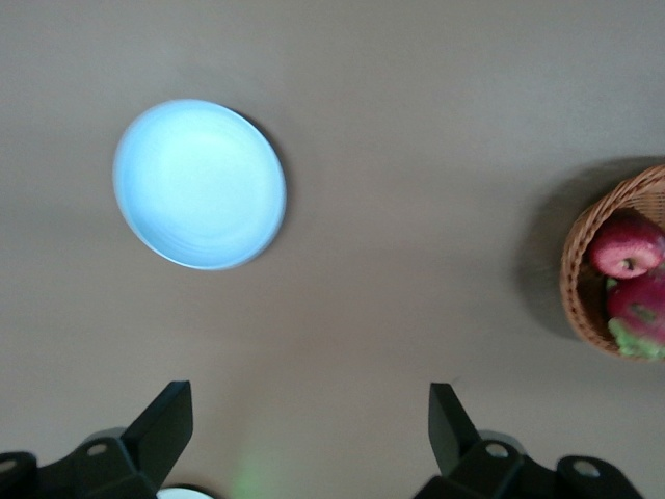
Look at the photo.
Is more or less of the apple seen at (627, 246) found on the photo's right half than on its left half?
more
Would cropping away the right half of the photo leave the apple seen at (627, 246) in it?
no
